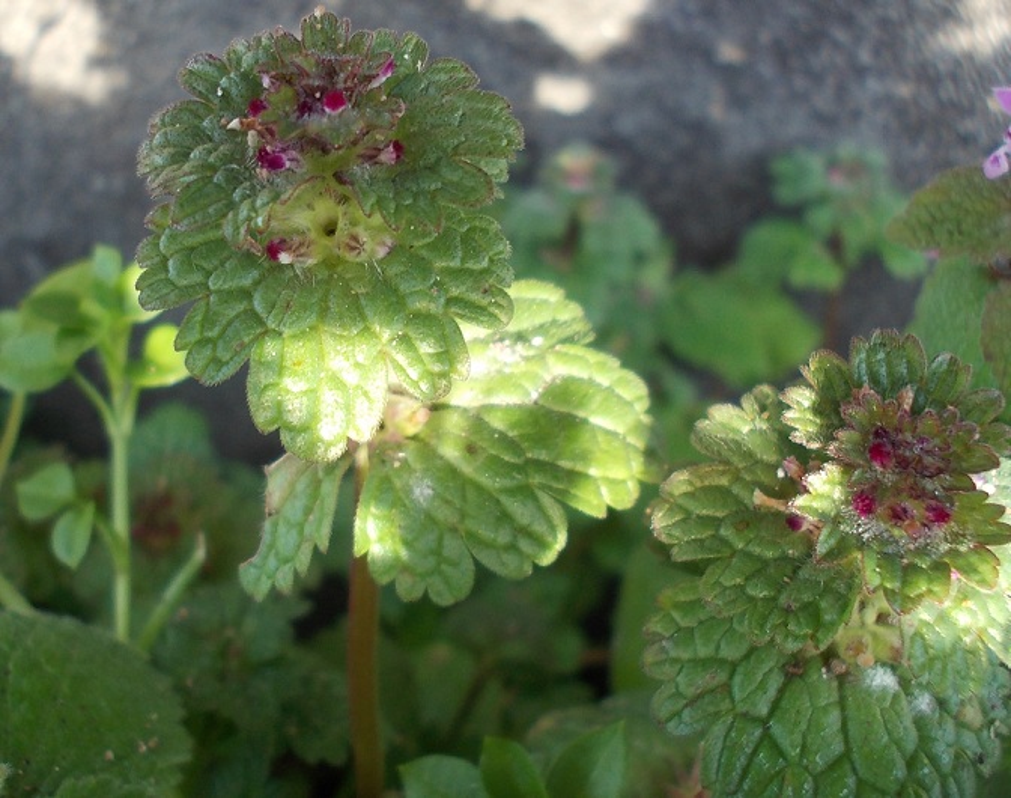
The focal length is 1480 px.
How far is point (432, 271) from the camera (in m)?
0.087
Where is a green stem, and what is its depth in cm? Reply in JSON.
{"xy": [116, 485], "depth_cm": 11.8}
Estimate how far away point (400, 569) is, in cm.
9.2
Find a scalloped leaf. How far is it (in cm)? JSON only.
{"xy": [506, 456], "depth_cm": 9.5}
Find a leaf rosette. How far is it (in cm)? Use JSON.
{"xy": [327, 223], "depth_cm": 8.8}
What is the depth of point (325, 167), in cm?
8.6
